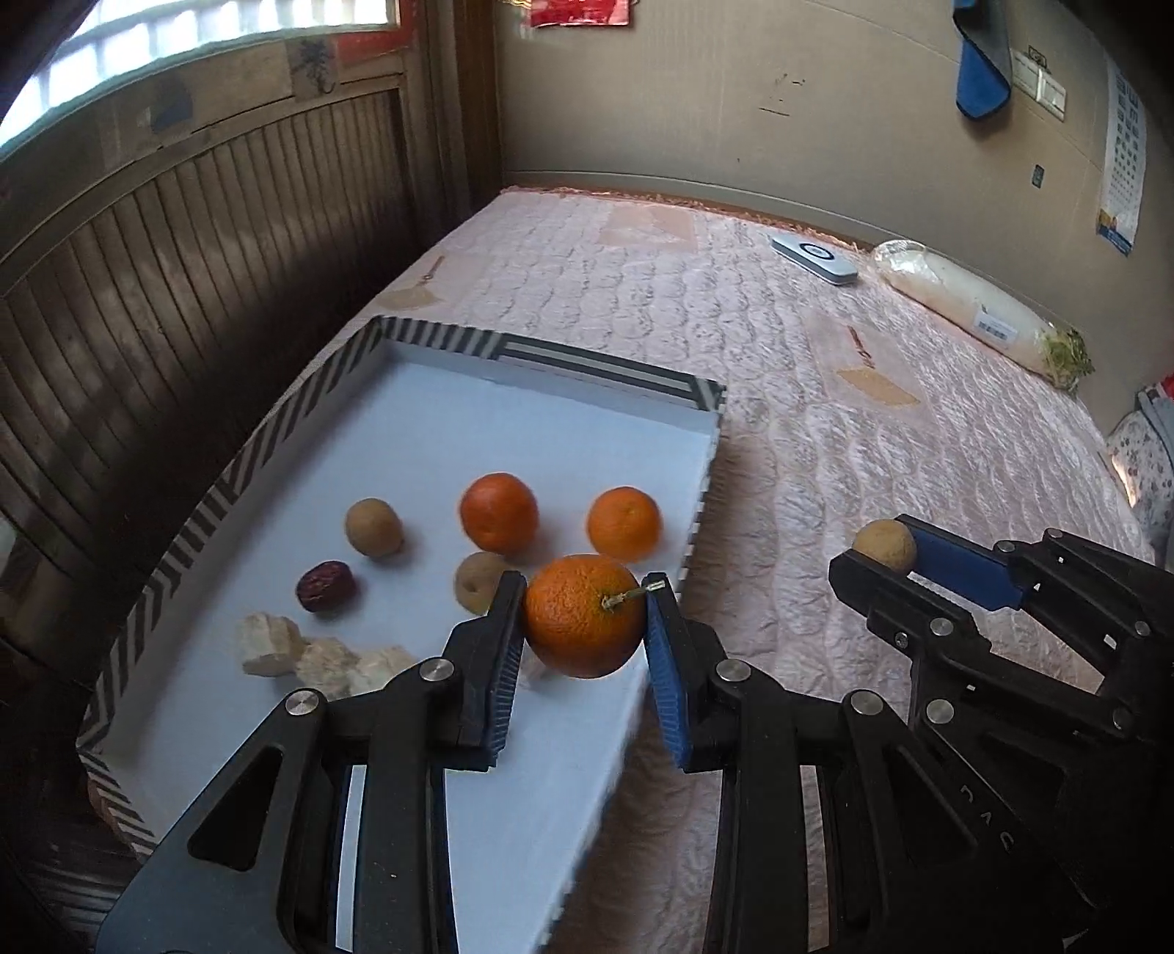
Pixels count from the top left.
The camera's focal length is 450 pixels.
Towing the orange at 585,641 and the small yellow-brown round fruit at 373,528 away from the lens together, is the orange at 585,641 the trailing one?
yes
Consider two claims. First: the plastic-wrapped daikon radish at 931,279 is farther from the lens than the orange at 585,641. Second: the orange at 585,641 is farther from the lens than the plastic-wrapped daikon radish at 931,279. Which one is wrong, the second claim or the first claim?
the second claim
If each half of the frame held a separate inventory, which half's inventory, left or right, would be missing the small yellow-brown round fruit at 373,528?
right
If the plastic-wrapped daikon radish at 931,279 were shoved sideways into the orange at 585,641, which side of the plastic-wrapped daikon radish at 931,279 would take the hit, right or left, as the camera sees it?
left
Pulling the plastic-wrapped daikon radish at 931,279 to centre it in the picture: is the trailing edge its left or right side?
right
A curtain is lowered over the photo from its top edge. Which of the plastic-wrapped daikon radish at 931,279 or the orange at 585,641 gets covered first?
the plastic-wrapped daikon radish
